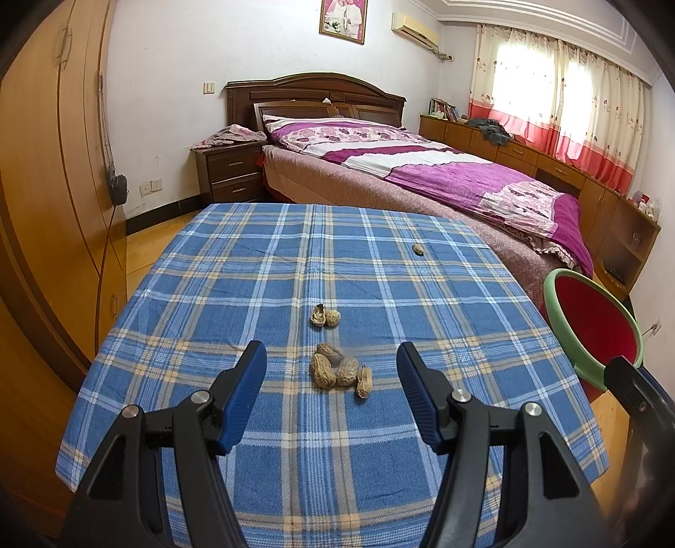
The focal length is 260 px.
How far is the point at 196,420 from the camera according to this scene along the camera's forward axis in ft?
0.199

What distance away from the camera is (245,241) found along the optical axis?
382 mm

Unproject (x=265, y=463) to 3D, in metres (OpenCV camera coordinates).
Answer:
(-0.050, 0.134, 0.148)

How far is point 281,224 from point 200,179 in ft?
5.278

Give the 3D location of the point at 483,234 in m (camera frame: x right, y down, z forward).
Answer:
(0.492, -0.148, 0.746)

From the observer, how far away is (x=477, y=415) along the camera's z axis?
63mm

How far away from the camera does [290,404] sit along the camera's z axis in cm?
19.0

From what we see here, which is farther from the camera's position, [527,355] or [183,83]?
[183,83]

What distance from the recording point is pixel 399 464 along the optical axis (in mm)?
152

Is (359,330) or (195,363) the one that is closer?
(195,363)

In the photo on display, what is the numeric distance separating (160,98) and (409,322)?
78.93 inches

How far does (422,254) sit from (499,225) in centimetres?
56.5

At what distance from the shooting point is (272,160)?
60.00 inches

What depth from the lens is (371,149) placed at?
4.745 ft

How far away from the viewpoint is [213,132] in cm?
155.6

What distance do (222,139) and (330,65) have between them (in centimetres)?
132.4

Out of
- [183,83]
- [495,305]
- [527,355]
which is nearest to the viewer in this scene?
[527,355]

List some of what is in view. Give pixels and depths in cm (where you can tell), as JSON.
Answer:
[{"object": "nightstand", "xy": [231, 171], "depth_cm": 151.8}, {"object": "wooden wardrobe", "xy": [50, 168]}, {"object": "single shell", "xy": [417, 249], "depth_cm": 38.8}, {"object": "bin", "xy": [591, 324]}, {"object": "purple quilt", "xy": [421, 168], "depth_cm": 104.5}, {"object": "blue plaid cloth", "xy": [261, 270], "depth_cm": 32.6}]
